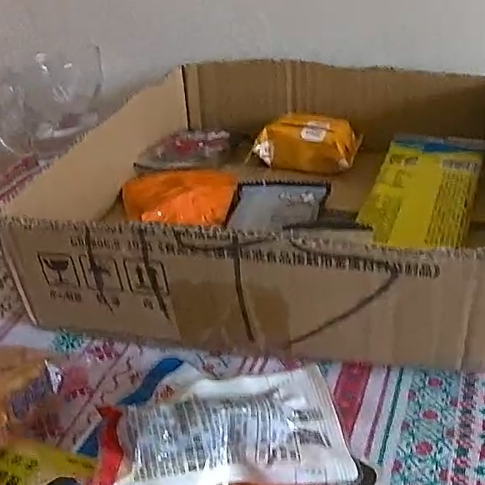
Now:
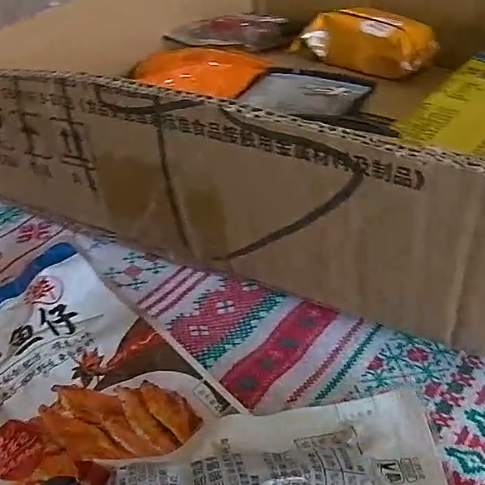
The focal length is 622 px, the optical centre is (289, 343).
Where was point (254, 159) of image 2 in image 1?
[317, 273]
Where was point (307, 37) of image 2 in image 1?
[257, 148]
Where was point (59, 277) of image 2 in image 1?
[179, 383]
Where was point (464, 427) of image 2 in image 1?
[483, 420]
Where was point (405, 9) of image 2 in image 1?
[324, 108]
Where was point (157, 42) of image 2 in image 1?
[131, 170]
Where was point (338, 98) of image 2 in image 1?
[311, 203]
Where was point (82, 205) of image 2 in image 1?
[151, 323]
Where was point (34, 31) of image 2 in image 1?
[52, 179]
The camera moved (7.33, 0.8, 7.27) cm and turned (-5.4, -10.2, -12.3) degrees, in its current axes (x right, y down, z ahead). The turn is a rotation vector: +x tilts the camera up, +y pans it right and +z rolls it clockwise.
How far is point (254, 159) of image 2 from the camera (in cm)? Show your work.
In image 1: (317, 273)
Lens distortion: too large to triangulate
Depth by eye ≈ 17.0 cm
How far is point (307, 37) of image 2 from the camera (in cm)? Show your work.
In image 1: (257, 148)
Lens distortion: too large to triangulate
Depth by eye ≈ 32.3 cm
